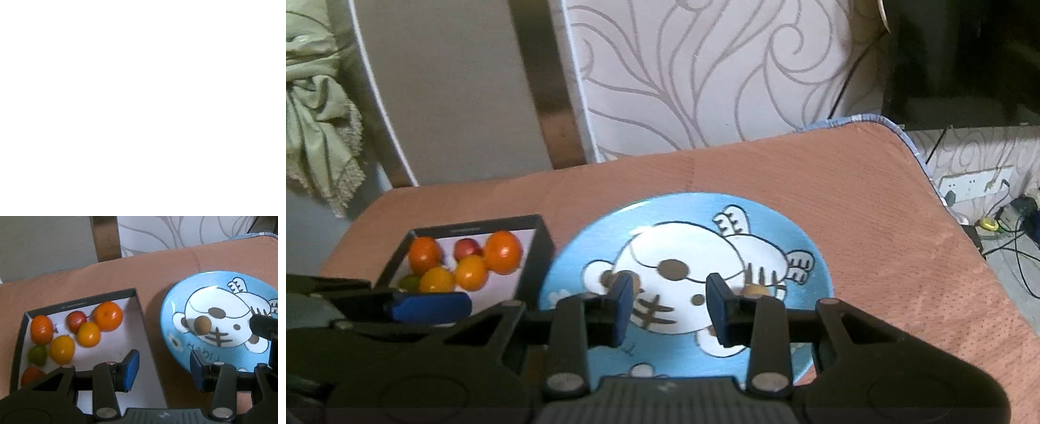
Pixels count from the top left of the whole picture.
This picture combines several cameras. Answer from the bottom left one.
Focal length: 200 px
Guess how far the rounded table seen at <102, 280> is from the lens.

~13.6 in

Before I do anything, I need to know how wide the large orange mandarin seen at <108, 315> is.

~1.5 in

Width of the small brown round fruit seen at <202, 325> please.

~0.9 in

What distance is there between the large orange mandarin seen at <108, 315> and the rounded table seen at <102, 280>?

~4.9 in

